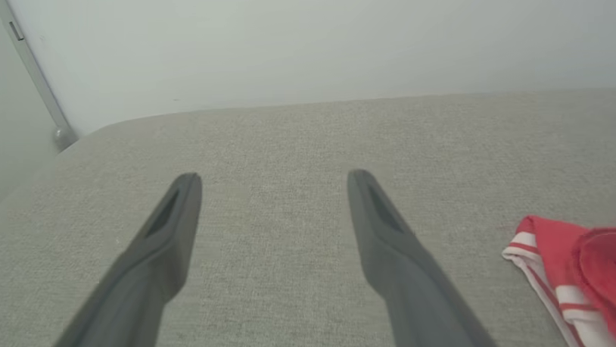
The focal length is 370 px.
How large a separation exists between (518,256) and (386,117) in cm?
21.5

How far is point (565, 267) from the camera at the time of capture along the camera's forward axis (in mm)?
210

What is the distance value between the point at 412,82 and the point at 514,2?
0.188 meters

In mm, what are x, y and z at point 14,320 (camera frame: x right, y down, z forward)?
(-196, 99, 238)

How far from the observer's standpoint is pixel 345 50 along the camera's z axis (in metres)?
0.625

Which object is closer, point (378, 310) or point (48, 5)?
point (378, 310)

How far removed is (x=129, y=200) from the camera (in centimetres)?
32.8

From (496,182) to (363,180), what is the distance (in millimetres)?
227

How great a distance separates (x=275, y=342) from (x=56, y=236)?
219mm

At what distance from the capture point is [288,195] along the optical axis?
30.4 cm

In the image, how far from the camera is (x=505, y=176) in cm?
29.3

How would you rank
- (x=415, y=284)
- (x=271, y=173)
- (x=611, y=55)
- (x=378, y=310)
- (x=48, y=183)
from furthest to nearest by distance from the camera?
(x=611, y=55)
(x=48, y=183)
(x=271, y=173)
(x=378, y=310)
(x=415, y=284)

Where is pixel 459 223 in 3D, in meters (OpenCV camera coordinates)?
(0.104, 0.034, 0.258)

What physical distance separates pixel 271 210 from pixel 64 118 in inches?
29.17

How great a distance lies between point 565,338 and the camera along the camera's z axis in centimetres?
19.1

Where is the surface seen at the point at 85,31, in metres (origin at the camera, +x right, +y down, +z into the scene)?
(-0.423, -0.270, 0.666)

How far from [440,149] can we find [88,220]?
1.037 ft

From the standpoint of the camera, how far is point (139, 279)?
0.073 metres

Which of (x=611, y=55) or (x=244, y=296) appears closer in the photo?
(x=244, y=296)

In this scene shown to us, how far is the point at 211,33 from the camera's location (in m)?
0.640

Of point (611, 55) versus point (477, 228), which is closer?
point (477, 228)

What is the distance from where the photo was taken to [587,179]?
0.280 meters

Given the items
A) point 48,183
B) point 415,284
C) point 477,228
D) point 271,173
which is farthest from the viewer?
point 48,183
